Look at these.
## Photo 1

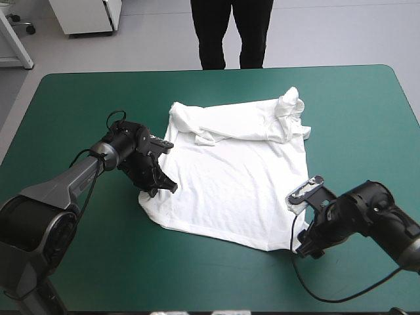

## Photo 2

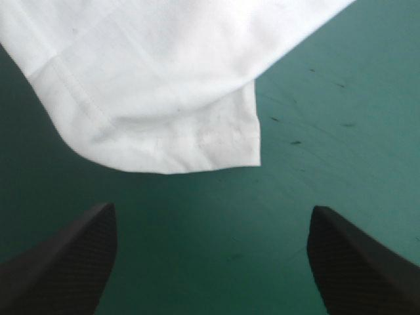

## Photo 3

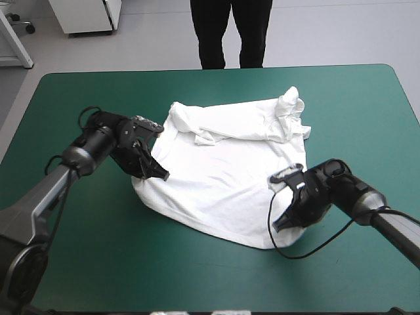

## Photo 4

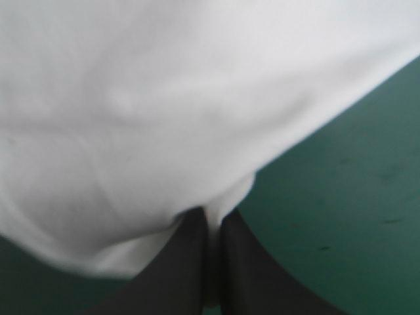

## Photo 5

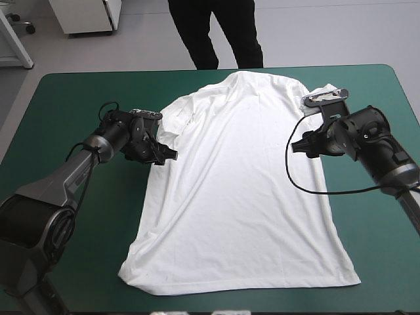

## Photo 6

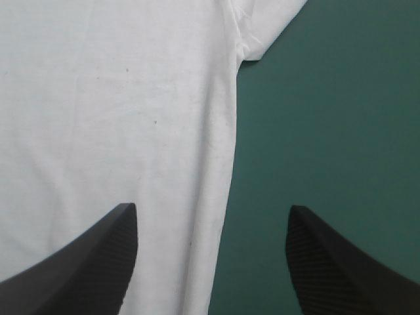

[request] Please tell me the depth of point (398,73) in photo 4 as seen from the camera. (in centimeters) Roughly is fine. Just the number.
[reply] 12
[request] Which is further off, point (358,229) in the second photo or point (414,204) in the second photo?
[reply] point (414,204) in the second photo
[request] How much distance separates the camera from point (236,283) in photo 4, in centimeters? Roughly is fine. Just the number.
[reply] 7
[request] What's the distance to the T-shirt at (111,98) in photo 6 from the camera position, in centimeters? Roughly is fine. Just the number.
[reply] 28
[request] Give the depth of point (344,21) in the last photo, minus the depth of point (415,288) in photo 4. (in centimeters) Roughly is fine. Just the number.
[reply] 18
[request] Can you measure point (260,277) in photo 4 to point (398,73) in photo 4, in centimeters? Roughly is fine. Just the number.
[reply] 9
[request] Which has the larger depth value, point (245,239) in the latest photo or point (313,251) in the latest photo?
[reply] point (245,239) in the latest photo
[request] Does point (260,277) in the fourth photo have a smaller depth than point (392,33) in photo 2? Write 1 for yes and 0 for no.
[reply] 1
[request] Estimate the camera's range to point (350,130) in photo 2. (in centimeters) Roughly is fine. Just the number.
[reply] 19
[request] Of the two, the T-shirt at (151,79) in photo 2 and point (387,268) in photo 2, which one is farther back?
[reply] T-shirt at (151,79) in photo 2
